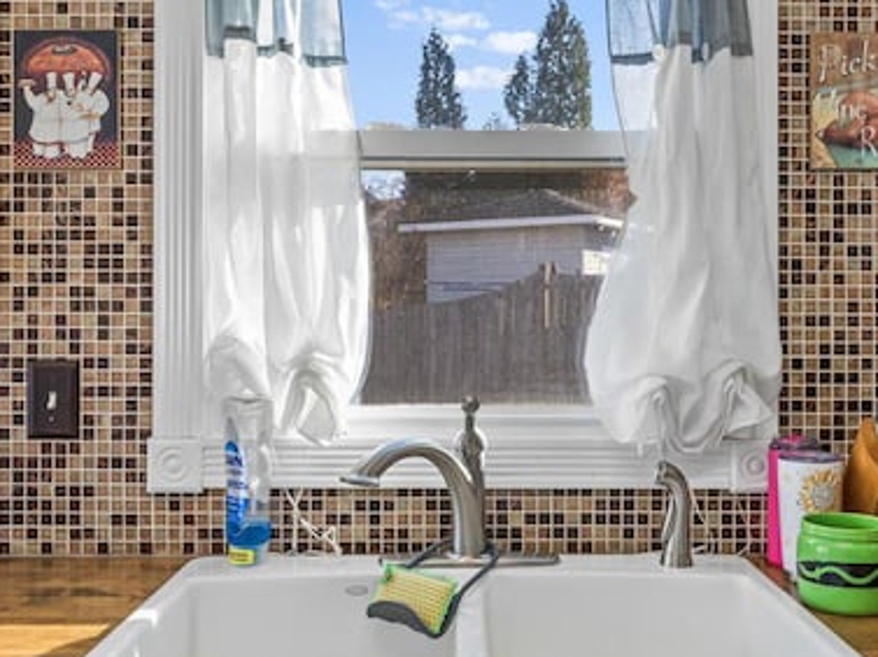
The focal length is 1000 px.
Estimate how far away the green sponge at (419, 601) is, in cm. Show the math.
Opposite edges: (374, 586), (451, 612)
True size ≈ 11.8 cm
Apparent size = √((451 − 374)² + (612 − 586)²) = 81 px
Depth = focal length × true size ÷ apparent size = 1000 × 11.8 ÷ 81 = 145.7 cm
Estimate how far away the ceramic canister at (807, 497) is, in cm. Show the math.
Opposite edges: (789, 453), (792, 575)
True size ≈ 19.6 cm
Apparent size = √((792 − 789)² + (575 − 453)²) = 122 px
Depth = focal length × true size ÷ apparent size = 1000 × 19.6 ÷ 122 = 160.7 cm
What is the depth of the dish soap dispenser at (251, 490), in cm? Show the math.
Opposite edges: (248, 396), (248, 565)
True size ≈ 27.9 cm
Apparent size = 565 − 396 = 169 px
Depth = focal length × true size ÷ apparent size = 1000 × 27.9 ÷ 169 = 165.1 cm
